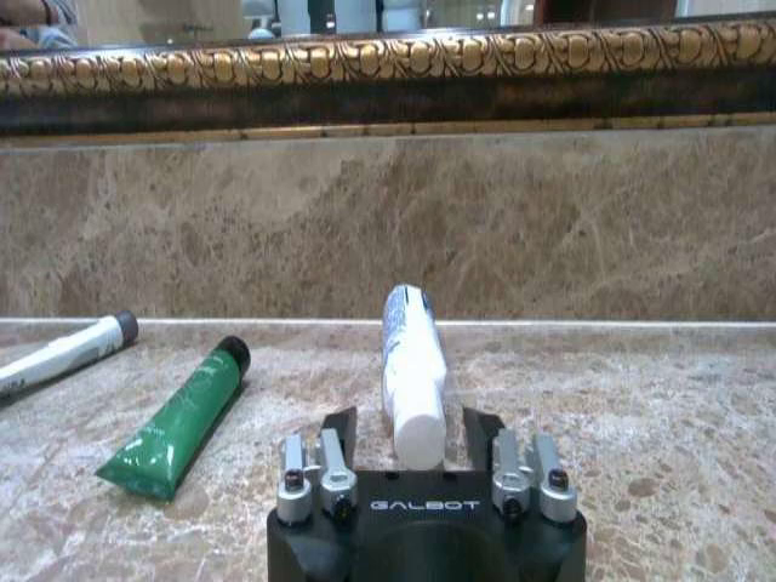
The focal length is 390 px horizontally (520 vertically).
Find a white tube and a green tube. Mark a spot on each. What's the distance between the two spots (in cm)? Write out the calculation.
White tube: pixel (409, 357), depth ≈ 21.8 cm
Green tube: pixel (181, 424), depth ≈ 21.0 cm
Gap across the image ≈ 12.5 cm
Depth gap = 21.8 − 21.0 = 0.8 cm
Total distance = √(gap across the image² + depth gap²) = √(12.5² + 0.8²) = 12.5 cm
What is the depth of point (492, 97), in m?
0.308
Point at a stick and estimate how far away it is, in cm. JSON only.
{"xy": [61, 352], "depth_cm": 28.7}
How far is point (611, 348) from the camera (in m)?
0.301
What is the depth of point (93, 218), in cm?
36.0
